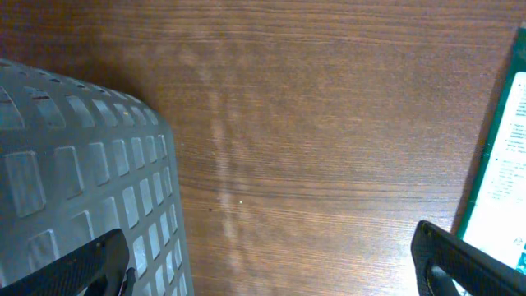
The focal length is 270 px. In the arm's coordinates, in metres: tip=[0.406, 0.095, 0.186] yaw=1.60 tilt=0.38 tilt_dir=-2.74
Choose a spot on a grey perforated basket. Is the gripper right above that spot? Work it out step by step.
Grey perforated basket: pixel (88, 168)
Where the gripper would land: (288, 161)
Error right in the image ~ -0.107 m
Error up in the image ~ 0.015 m (measured parallel to the ground, though from here the point appears below the landing spot)
Image right, in the arm's axes = (cos(yaw), sin(yaw)) = (cos(1.60), sin(1.60)) = (-0.029, 1.000)
Image up, in the arm's axes = (-sin(yaw), cos(yaw)) = (-1.000, -0.029)
Move = error right * image right + error up * image up = -0.107 * (-0.029, 1.000) + 0.015 * (-1.000, -0.029) = (-0.012, -0.107) m
New position = tip + move = (0.406, 0.095) + (-0.012, -0.107) = (0.394, -0.012) m
Length of the move = sqrt((-0.012)**2 + (-0.107)**2) = 0.108 m
Lined up (within 0.02 m)? 0.108 >= 0.02, so no
